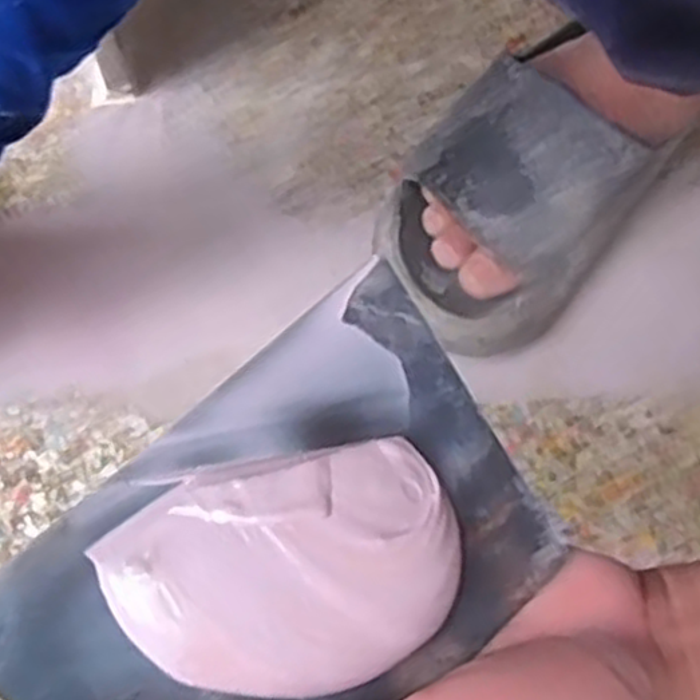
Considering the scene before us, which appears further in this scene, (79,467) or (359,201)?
(359,201)

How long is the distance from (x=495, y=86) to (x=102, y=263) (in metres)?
0.24

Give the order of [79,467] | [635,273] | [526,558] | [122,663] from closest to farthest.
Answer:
[122,663] < [526,558] < [79,467] < [635,273]

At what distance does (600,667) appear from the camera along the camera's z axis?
0.728 feet

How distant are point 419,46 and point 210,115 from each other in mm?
140

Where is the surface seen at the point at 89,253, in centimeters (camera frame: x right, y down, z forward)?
(-14.9, -5.5, 52.9)

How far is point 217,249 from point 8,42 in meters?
0.22

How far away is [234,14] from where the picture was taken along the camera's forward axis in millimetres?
586

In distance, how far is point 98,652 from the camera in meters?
0.23

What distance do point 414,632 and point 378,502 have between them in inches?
1.32

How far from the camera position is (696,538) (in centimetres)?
50.3

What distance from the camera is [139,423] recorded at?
1.662ft

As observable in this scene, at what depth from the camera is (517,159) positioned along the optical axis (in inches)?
19.60

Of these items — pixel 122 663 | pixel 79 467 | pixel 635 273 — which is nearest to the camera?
pixel 122 663

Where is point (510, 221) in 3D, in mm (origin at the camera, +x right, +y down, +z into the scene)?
(84, -68, 495)

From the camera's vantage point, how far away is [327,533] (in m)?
0.23

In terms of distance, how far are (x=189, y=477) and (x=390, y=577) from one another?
0.06 m

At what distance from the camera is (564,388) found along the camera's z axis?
1.721 ft

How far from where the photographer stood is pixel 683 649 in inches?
9.27

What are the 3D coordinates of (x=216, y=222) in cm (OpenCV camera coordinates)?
(-7.8, -7.4, 54.1)

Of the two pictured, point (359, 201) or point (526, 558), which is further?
point (359, 201)

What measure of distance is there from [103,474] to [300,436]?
279mm
